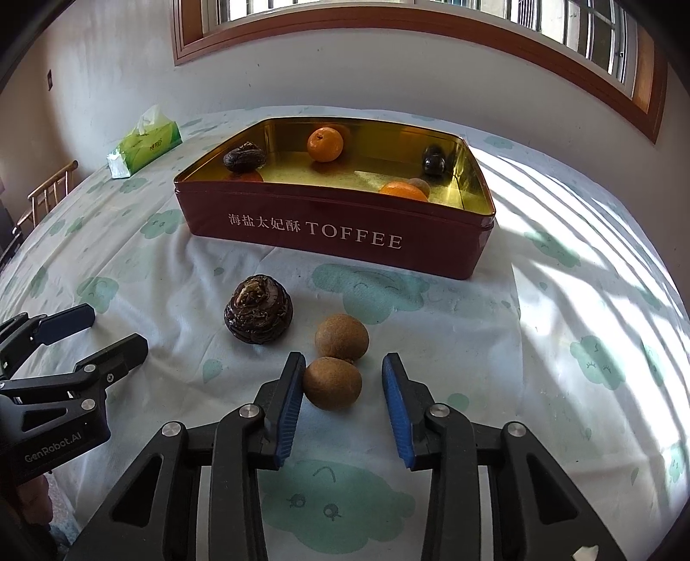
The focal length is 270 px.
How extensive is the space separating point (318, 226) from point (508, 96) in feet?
2.109

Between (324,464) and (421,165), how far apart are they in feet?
0.943

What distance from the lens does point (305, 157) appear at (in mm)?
288

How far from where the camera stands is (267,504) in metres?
0.084

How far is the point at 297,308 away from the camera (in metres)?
0.150

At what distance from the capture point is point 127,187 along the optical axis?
28.8 centimetres

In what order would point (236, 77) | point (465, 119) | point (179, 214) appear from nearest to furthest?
point (179, 214)
point (465, 119)
point (236, 77)

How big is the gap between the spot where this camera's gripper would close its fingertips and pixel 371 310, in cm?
3.6

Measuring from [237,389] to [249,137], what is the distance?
0.866 feet

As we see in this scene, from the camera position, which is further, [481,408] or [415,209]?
[415,209]

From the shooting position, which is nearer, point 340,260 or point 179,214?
point 340,260

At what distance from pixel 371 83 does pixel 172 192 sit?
0.553m

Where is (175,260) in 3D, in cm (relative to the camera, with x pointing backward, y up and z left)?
(-17.8, 2.5, 13.2)

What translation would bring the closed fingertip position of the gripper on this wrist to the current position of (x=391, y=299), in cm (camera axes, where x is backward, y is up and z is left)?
(-2.5, 3.2, -2.7)

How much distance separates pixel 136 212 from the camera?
233mm

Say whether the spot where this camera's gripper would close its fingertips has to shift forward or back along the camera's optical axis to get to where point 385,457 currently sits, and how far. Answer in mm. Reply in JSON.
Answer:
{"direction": "back", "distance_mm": 29}

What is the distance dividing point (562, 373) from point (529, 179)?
0.313m

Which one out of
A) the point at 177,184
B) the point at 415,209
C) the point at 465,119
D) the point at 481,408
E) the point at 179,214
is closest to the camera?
the point at 481,408

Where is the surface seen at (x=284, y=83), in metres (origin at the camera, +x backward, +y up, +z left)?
(-0.563, 0.587, 0.166)

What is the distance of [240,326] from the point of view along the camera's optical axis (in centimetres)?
12.4

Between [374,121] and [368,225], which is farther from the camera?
[374,121]

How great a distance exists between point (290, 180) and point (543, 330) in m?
0.257

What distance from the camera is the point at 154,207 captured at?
234 millimetres

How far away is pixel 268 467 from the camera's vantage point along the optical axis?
6.2 cm

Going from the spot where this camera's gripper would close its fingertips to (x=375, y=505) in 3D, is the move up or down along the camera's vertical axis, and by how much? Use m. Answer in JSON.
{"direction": "down", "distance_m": 0.054}

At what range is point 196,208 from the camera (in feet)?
0.571

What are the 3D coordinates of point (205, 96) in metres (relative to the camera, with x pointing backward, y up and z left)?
(-0.628, 0.668, 0.467)
